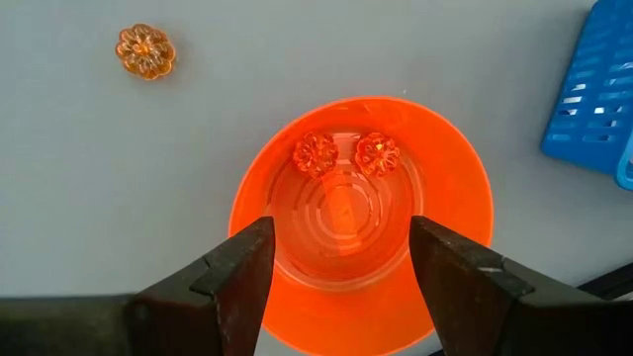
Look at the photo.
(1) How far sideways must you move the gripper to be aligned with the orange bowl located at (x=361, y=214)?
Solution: Right by 17 mm.
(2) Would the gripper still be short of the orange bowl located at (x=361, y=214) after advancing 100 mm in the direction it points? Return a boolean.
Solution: False
